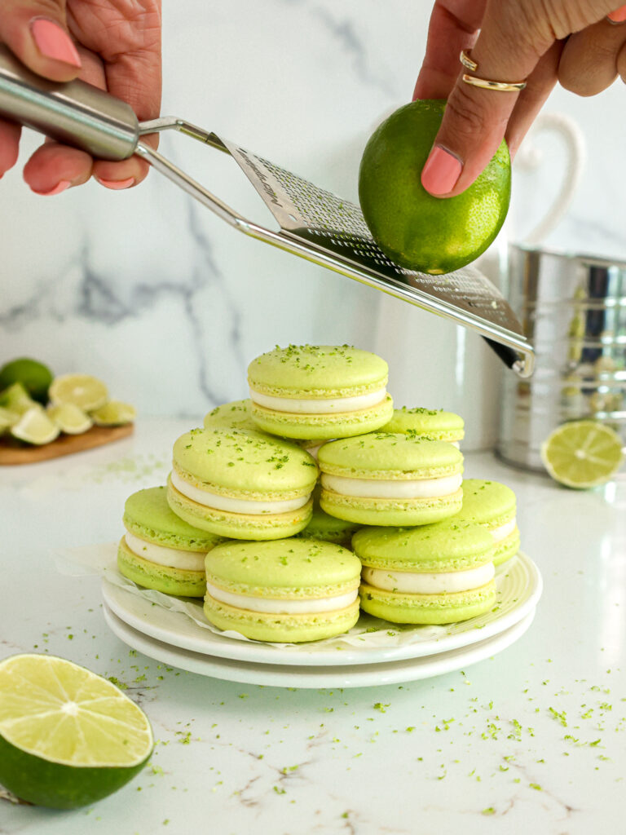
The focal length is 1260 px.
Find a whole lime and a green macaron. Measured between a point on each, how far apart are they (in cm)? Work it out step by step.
Whole lime: at (416, 208), depth: about 40.5 cm
Green macaron: at (283, 589), depth: about 39.9 cm
Offset across the image: about 12.8 cm
Depth offset = 40.5 - 39.9 = 0.6 cm
Total distance = sqrt(offset across the image^2 + depth offset^2) = sqrt(12.8^2 + 0.6^2) = 12.8 cm
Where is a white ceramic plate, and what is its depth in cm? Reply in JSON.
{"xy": [339, 654], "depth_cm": 38.9}
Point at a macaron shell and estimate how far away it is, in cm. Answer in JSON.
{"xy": [280, 622], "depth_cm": 40.0}
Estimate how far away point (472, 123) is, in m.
0.391
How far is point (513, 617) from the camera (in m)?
0.417
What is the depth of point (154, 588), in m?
0.440
